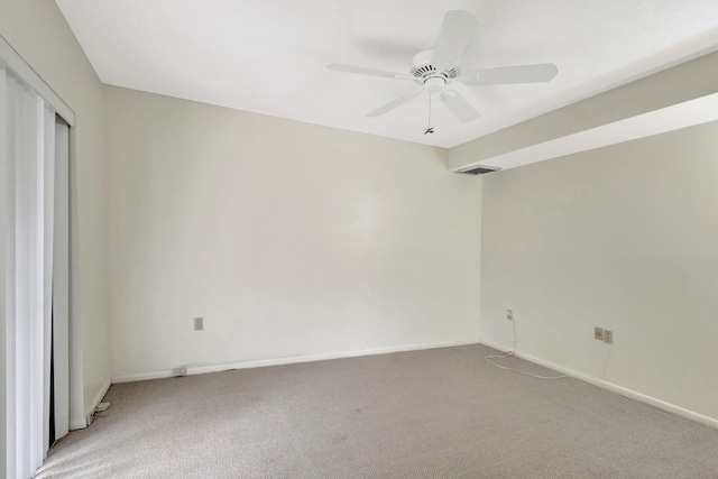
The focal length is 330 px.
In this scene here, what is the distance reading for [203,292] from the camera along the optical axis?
9.17 feet

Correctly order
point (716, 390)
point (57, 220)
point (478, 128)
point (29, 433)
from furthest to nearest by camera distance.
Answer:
point (478, 128)
point (716, 390)
point (57, 220)
point (29, 433)

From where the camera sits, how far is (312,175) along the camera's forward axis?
3.17 metres

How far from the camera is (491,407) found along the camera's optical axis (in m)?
2.32

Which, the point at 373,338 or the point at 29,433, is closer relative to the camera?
the point at 29,433

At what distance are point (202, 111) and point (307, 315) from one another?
204cm

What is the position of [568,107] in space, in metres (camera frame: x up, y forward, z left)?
(1.02, 2.53, -1.62)

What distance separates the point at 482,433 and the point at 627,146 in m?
2.46

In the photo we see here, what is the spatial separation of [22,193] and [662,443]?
362 centimetres

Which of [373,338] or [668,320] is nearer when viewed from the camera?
[668,320]

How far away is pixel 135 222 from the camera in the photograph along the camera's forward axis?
258 centimetres

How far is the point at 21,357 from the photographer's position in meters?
1.46

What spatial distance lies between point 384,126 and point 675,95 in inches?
80.6

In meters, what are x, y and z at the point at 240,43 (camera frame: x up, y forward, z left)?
(1.13, 1.88, 0.68)

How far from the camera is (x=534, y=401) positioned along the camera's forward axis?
2443mm

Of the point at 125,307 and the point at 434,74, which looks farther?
the point at 125,307

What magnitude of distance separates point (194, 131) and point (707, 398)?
4207 mm

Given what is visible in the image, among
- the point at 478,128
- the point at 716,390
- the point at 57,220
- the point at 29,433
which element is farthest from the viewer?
the point at 478,128

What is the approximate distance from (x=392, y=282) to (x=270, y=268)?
1.30 m

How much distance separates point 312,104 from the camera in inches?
106

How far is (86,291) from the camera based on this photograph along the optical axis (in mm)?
2031

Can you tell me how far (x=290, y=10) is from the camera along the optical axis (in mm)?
1604

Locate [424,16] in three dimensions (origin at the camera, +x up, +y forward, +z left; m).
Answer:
(1.09, 1.60, -0.32)
